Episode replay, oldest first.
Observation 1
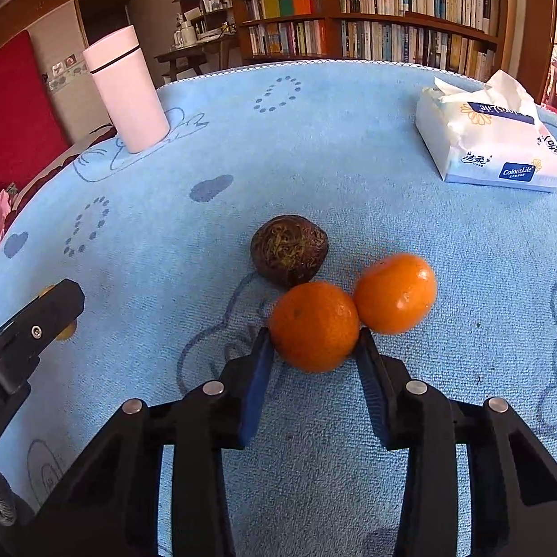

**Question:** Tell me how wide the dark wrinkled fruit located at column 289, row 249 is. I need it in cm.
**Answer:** 3.9 cm

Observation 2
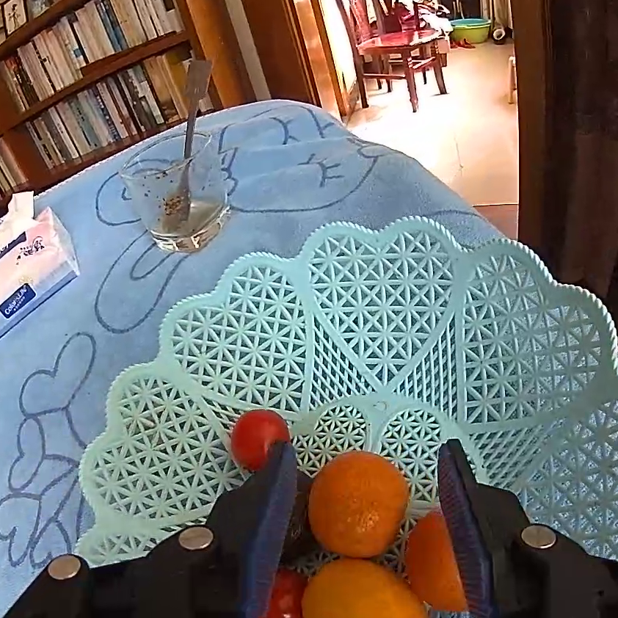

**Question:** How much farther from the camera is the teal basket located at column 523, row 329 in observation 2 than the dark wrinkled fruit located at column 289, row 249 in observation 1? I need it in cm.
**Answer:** 3.3 cm

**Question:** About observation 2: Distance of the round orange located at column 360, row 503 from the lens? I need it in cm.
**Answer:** 14.1 cm

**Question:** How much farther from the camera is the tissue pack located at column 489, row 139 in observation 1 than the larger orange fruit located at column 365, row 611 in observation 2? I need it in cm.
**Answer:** 3.2 cm

